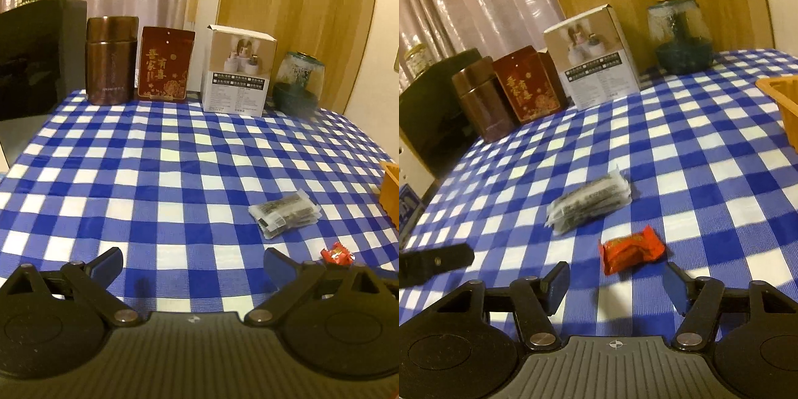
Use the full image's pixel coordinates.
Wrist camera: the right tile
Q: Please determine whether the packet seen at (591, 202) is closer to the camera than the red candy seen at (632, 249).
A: No.
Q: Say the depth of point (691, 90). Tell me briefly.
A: It's roughly 15.0in from the lens.
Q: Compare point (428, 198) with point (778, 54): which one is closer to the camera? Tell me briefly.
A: Point (778, 54) is closer to the camera.
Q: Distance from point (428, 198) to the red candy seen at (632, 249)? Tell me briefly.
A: Just about 60.6in.
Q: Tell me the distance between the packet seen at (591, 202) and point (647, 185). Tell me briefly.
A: Best guess: 2.3in.
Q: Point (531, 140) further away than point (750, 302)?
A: Yes.
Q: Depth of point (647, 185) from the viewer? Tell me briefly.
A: I'd estimate 9.6in.
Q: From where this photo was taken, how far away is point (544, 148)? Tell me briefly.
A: Maybe 16.2in.
